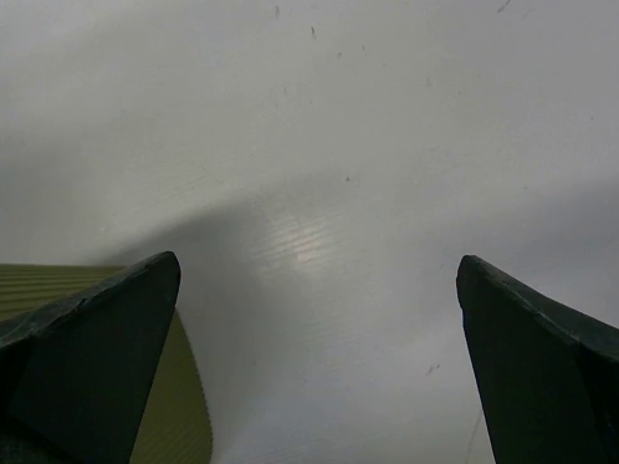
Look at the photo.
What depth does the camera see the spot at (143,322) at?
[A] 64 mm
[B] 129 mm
B
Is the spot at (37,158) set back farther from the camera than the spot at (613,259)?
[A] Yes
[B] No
A
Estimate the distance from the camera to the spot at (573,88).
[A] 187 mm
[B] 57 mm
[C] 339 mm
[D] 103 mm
C
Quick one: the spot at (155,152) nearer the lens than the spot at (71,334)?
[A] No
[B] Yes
A
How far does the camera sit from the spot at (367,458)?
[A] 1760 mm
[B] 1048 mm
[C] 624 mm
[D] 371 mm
D
